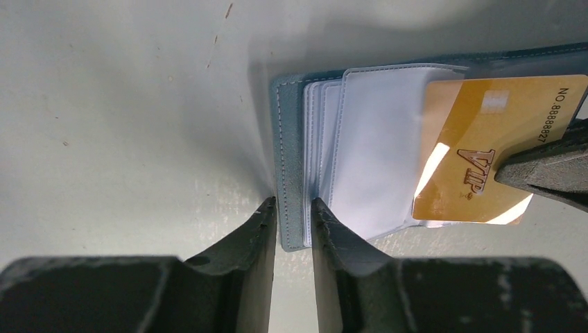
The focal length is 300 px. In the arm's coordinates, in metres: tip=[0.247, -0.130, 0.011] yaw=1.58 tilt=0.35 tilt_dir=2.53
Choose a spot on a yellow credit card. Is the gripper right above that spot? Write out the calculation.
Yellow credit card: pixel (511, 114)
Where the gripper would land: (292, 203)
Gap right in the image ≈ 0.090 m
Gap up in the image ≈ 0.047 m
Image right, in the arm's axes = (cos(yaw), sin(yaw)) = (cos(1.58), sin(1.58)) = (-0.009, 1.000)
Image up, in the arm's axes = (-sin(yaw), cos(yaw)) = (-1.000, -0.009)
Move = gap right × image right + gap up × image up = 0.090 × (-0.009, 1.000) + 0.047 × (-1.000, -0.009) = (-0.048, 0.090) m
New position = tip + move = (0.247, -0.130) + (-0.048, 0.090) = (0.199, -0.040) m
Length of the move = √((-0.048)² + 0.090²) = 0.102 m
Lined up (within 0.02 m)? 0.102 ≥ 0.02, so no
